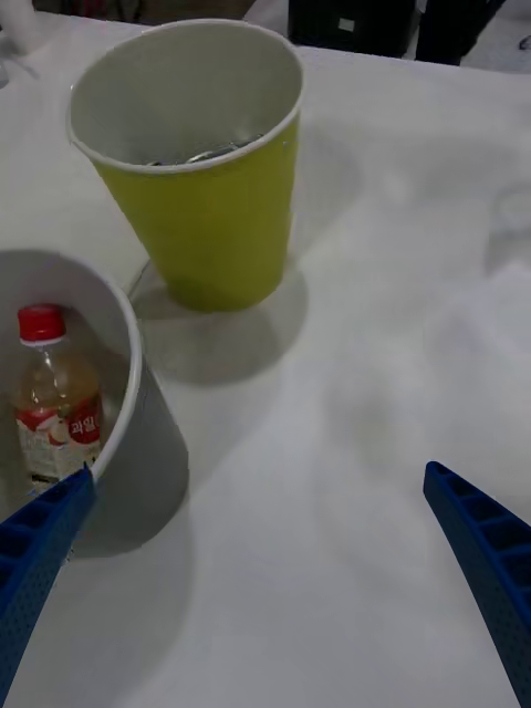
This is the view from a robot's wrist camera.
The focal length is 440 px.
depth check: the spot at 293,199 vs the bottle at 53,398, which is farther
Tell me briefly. Farther: the spot at 293,199
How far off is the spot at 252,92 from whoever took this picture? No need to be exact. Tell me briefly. Depth: 17 in.
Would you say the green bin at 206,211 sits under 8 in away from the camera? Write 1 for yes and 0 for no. 0
